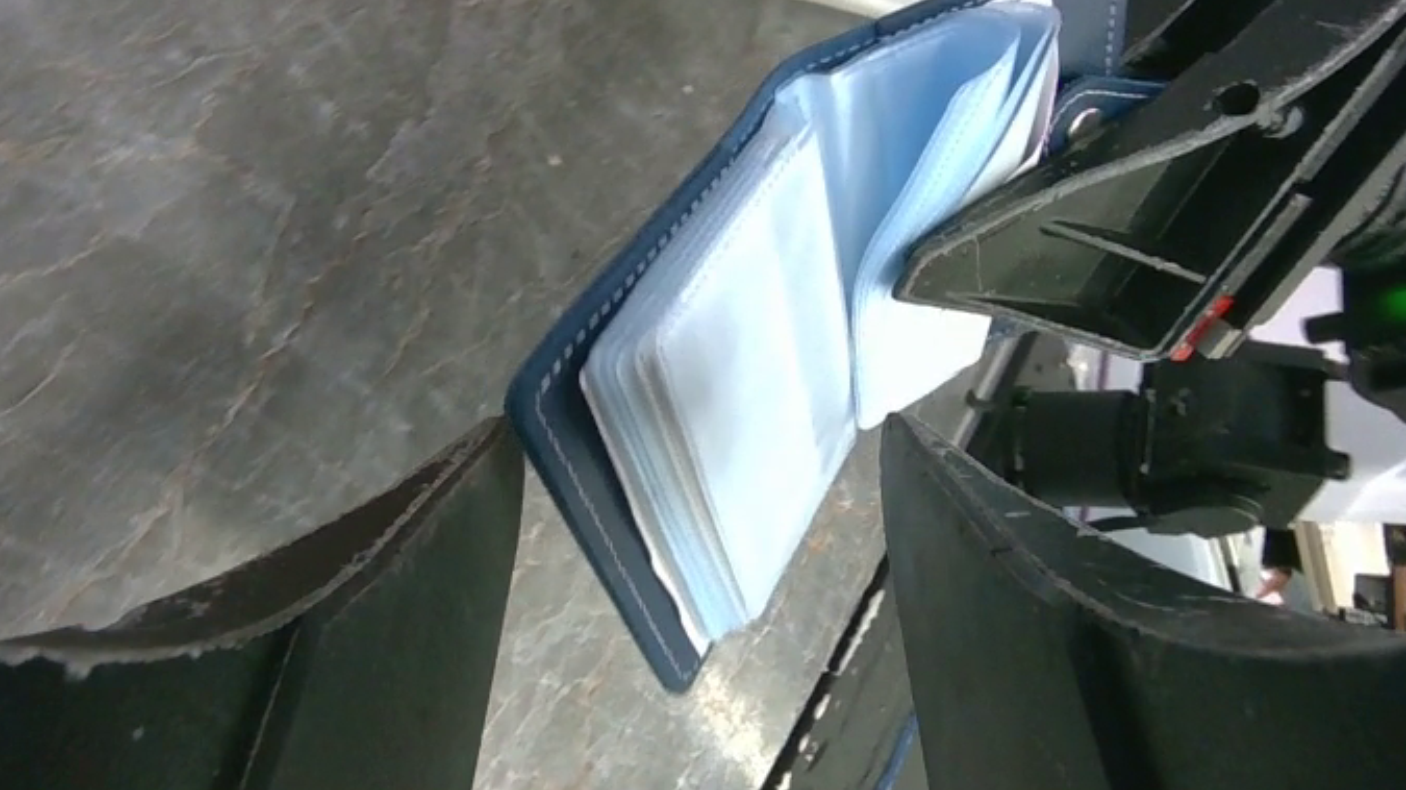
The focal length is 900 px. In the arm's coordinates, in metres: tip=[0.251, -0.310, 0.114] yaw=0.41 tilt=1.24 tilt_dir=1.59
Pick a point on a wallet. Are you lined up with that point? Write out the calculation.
Wallet: pixel (752, 322)
Spot straight below the gripper: (698, 435)
Offset right in the image ≈ 0.009 m
Offset up in the image ≈ 0.020 m
Image right, in the arm's axes = (cos(yaw), sin(yaw)) = (cos(0.41), sin(0.41)) = (0.917, 0.399)
Image up, in the arm's axes = (-sin(yaw), cos(yaw)) = (-0.399, 0.917)
Move = offset right * image right + offset up * image up = 0.009 * (0.917, 0.399) + 0.020 * (-0.399, 0.917) = (0.000, 0.022) m
Target = tip + move = (0.251, -0.310) + (0.000, 0.022) = (0.251, -0.288) m
Distance to move = sqrt(0.000^2 + 0.022^2) = 0.022 m
Lined up (within 0.02 m)? 0.022 >= 0.02, so no
